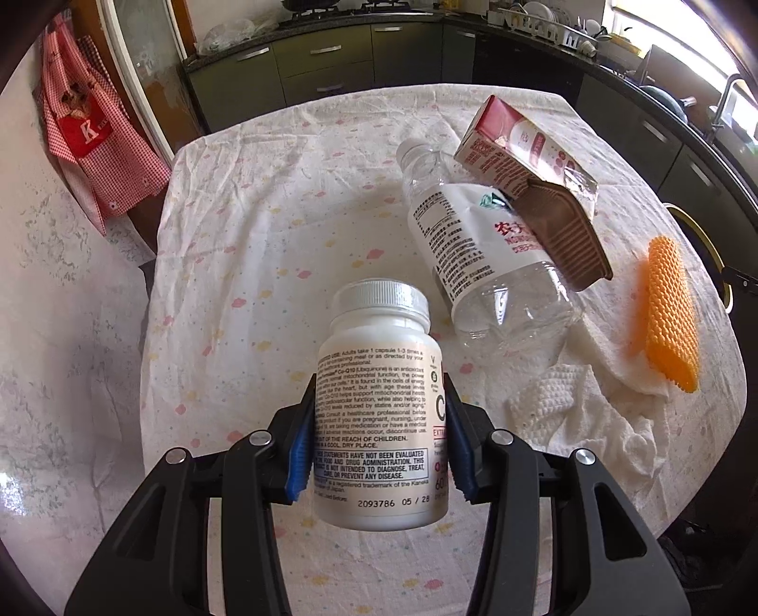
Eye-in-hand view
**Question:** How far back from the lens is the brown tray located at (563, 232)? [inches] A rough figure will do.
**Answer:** 5

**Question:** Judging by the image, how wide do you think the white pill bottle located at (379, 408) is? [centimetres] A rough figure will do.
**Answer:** 4

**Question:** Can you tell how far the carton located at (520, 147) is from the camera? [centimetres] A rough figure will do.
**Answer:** 16

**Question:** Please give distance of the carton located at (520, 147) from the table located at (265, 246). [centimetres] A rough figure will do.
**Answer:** 20

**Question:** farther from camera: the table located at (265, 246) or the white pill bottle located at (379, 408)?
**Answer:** table

